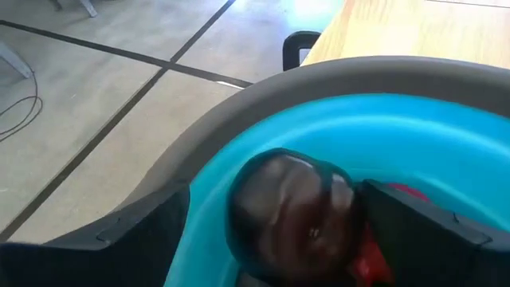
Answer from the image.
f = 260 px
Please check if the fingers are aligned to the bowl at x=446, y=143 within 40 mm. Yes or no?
No
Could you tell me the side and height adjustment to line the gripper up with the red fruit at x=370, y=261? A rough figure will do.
35 mm right, 21 mm down
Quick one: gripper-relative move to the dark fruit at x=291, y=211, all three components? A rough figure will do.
3 mm right, 0 mm down, 15 mm back
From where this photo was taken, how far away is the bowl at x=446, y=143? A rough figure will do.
112 mm
